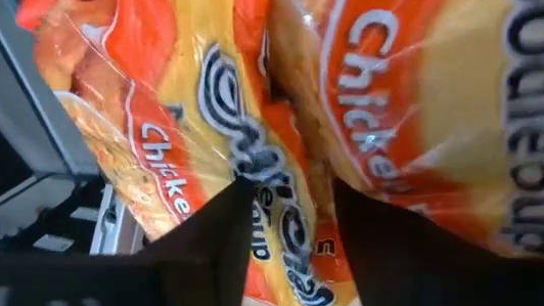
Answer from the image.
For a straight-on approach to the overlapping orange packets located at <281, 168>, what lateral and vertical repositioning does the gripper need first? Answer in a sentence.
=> To center the overlapping orange packets located at <281, 168> on the tool axis, the gripper moves 0.006m to the left and 0.017m up.
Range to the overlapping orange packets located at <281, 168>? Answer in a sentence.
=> Along the camera's viewing axis, the overlapping orange packets located at <281, 168> is 0.087m out.
